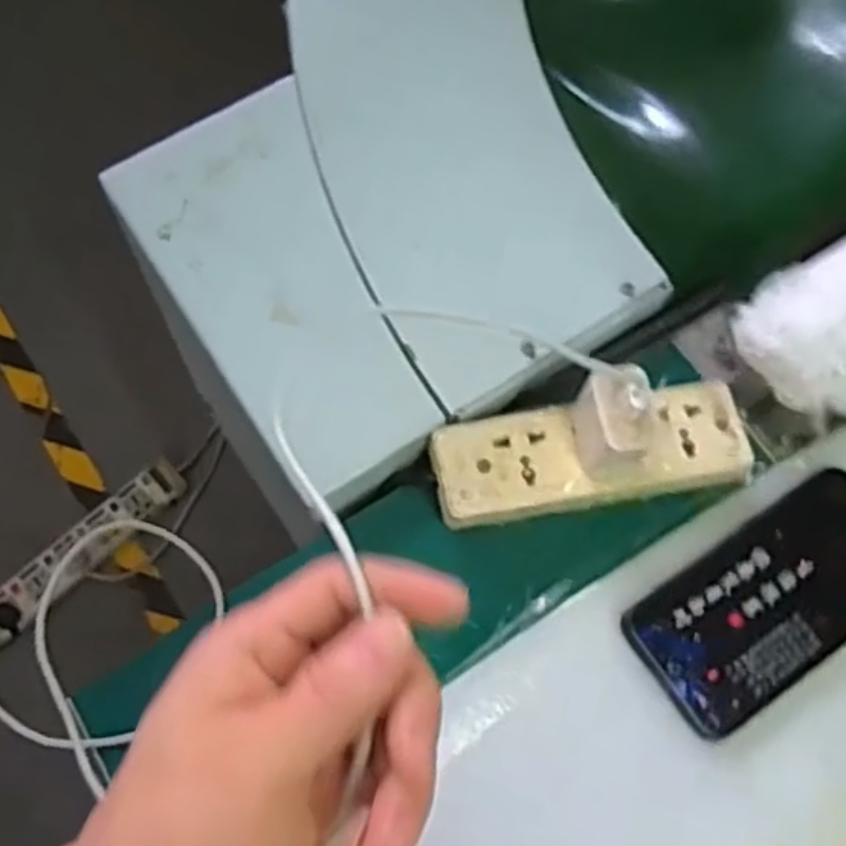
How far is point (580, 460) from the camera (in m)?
0.47
